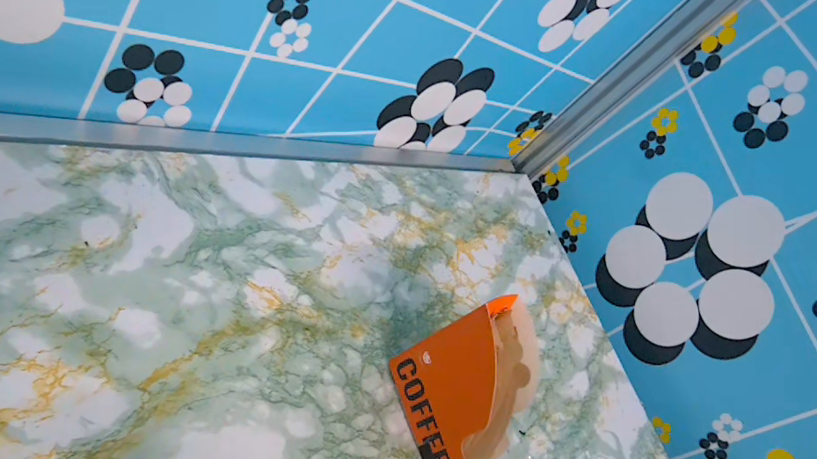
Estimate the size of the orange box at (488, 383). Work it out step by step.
True size ≈ 12.0 cm
Edges: (410, 431), (537, 355)
Size in pixels = √((537 − 410)² + (431 − 355)²) = 148 px
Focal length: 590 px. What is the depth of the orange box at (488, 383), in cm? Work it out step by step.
Depth = focal length × true size / size in pixels = 590 × 12.0 / 148 = 47.8 cm
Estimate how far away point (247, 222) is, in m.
0.517
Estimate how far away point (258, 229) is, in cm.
51.9
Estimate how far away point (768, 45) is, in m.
0.664
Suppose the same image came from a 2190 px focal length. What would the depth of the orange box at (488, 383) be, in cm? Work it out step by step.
Depth = focal length × true size / size in pixels = 2190 × 12.0 / 148 = 177.6 cm
